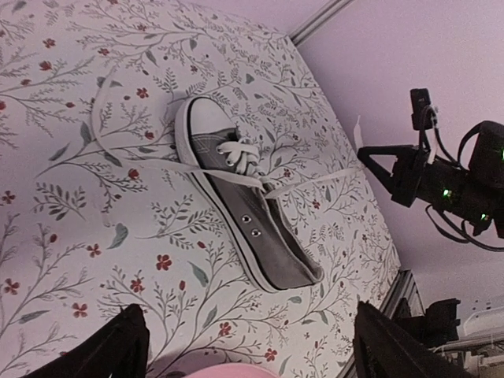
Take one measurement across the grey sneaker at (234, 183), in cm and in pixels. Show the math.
Real span ≈ 23.8 cm
Edge pixels: (189, 100), (291, 287)
Span in the image = √((291 - 189)² + (287 - 100)²) = 213 px
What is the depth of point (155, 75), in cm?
32.1
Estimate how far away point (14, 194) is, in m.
0.171
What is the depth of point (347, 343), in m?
0.364
